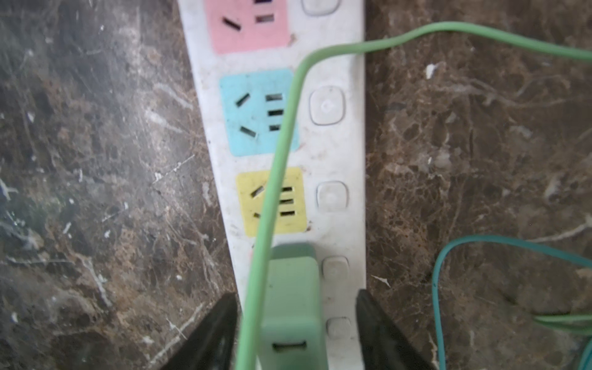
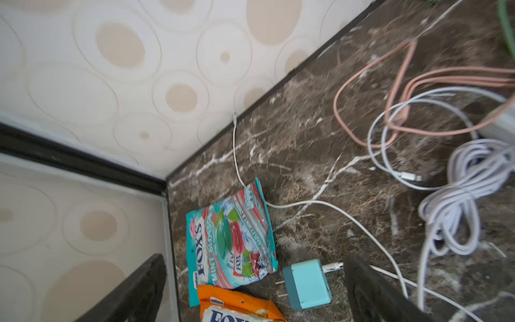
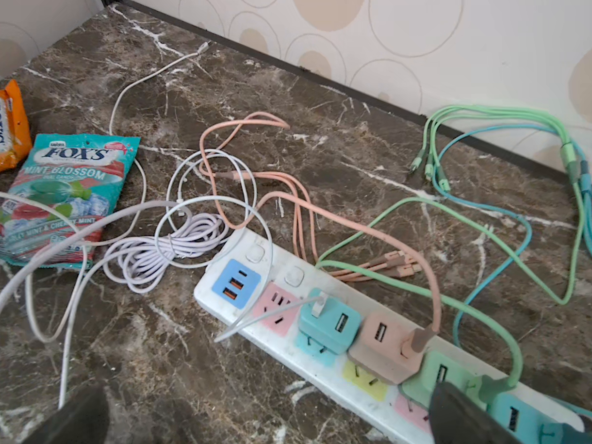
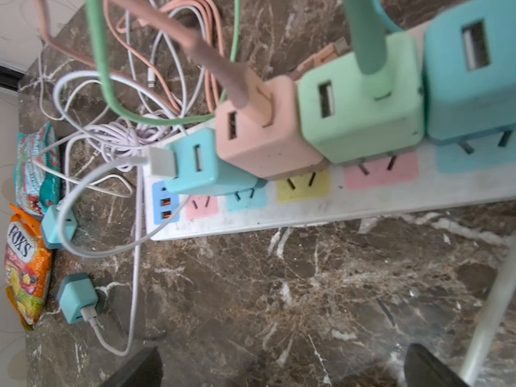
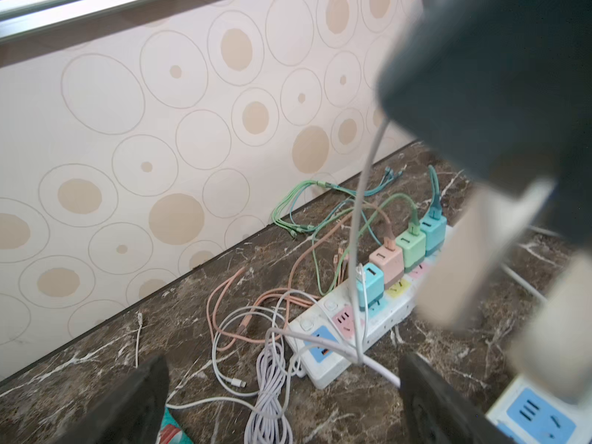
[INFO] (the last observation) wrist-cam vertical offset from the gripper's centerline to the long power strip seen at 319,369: Down 18.1 cm
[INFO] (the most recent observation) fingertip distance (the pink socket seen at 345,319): 25.1 cm
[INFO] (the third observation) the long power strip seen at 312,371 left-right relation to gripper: Right
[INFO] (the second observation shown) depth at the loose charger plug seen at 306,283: 20.2 cm
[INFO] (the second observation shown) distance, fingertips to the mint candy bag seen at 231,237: 18.0 cm
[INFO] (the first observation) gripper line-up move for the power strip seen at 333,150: Right 2.0 cm and up 5.5 cm
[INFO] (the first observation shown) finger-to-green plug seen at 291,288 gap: 1.4 cm
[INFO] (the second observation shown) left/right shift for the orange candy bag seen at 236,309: Left 2.2 cm
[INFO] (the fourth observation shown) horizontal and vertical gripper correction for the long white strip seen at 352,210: Right 3.7 cm and up 3.1 cm
